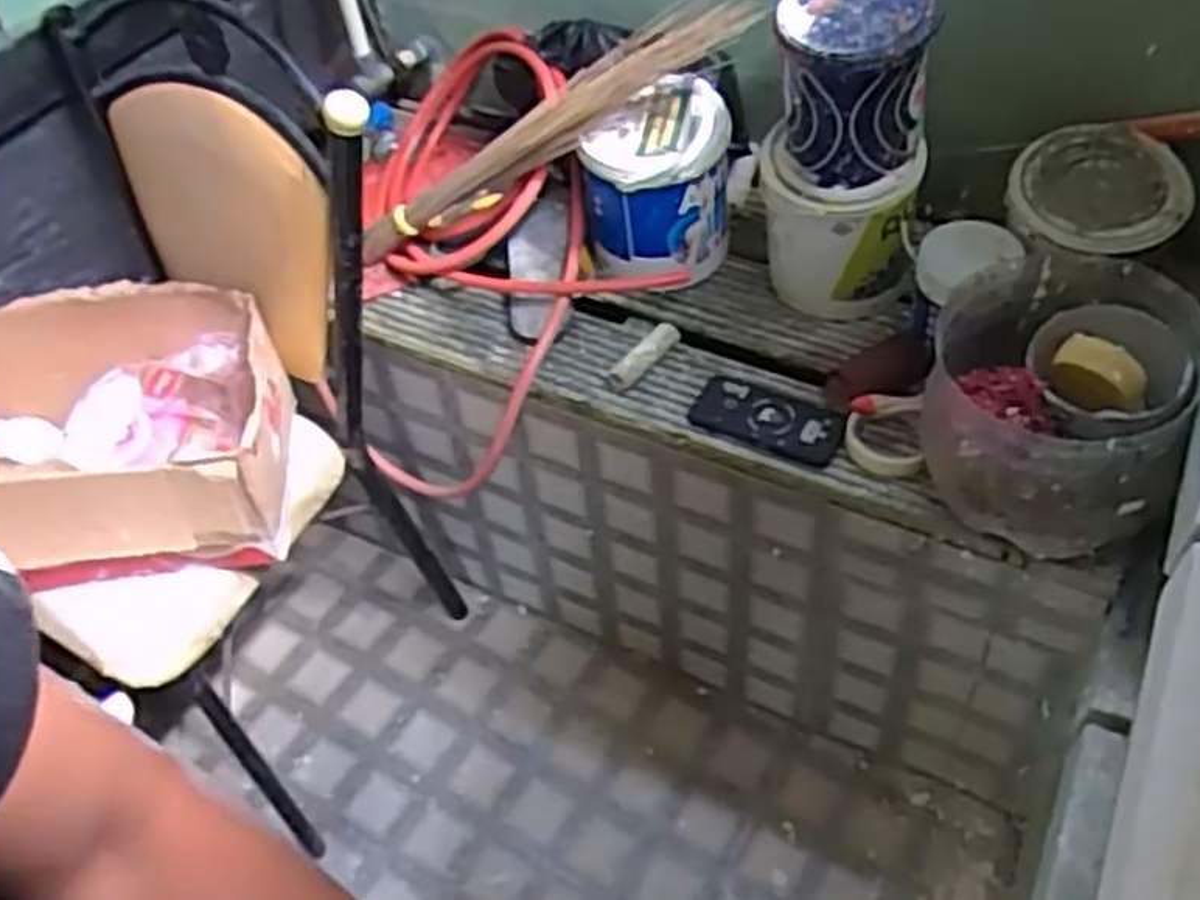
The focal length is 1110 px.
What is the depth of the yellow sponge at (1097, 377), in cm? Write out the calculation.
Opposite edges: (1047, 376), (1146, 376)
Real span: about 9.3 cm
Apparent span = 1146 - 1047 = 99 px
Distance = focal length * real span / apparent span = 1110 * 9.3 / 99 = 104.3 cm
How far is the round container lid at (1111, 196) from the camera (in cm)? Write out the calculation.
Opposite edges: (1004, 196), (1196, 196)
Real span: about 20.3 cm
Apparent span = 1196 - 1004 = 192 px
Distance = focal length * real span / apparent span = 1110 * 20.3 / 192 = 117.4 cm
